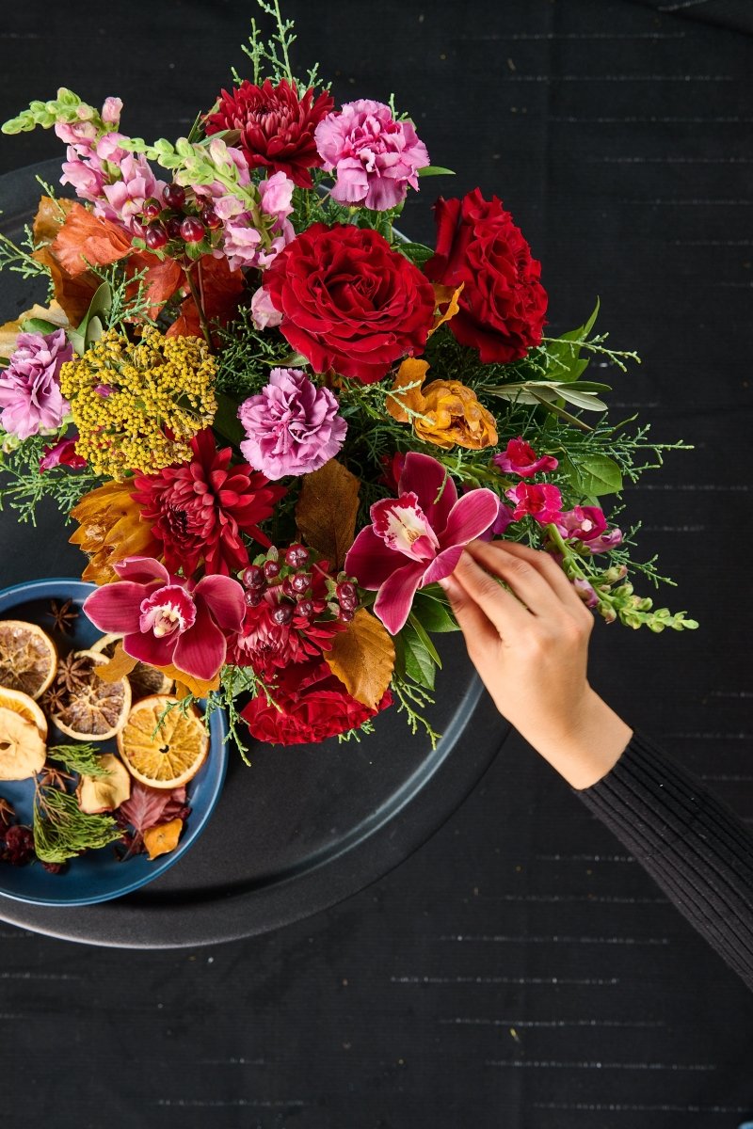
1. Next: overall length of the red rose bloom near x=488, y=277. [centimetres] Number only.
9.2
2. Any idea how wide the purple carnation near x=371, y=154 is in centimetres? Number only.
5.6
3. distance from the yellow yarrow flower near x=139, y=400 to the purple carnation near x=371, y=154 in centimetres? Number only.
17.2
